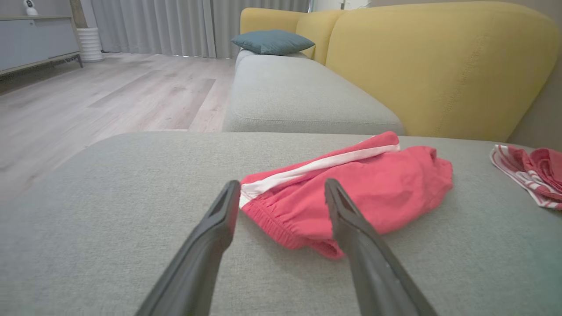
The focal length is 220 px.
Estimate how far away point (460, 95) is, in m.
0.555
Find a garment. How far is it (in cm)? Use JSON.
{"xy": [386, 188], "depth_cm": 22.1}
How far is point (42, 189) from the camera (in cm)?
26.0
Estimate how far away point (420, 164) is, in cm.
25.0
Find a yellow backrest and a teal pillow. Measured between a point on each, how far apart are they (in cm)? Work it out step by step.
Yellow backrest: at (439, 66), depth ~ 58.7 cm
Teal pillow: at (272, 41), depth ~ 149.2 cm
Offset in the image plane ~ 78.3 cm
Depth offset = 149.2 - 58.7 = 90.5 cm
Straight-line distance = sqrt(offset in the image plane**2 + depth offset**2) = sqrt(78.3**2 + 90.5**2) = 119.7 cm
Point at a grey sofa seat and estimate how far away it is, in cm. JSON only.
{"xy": [299, 96], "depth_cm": 67.4}
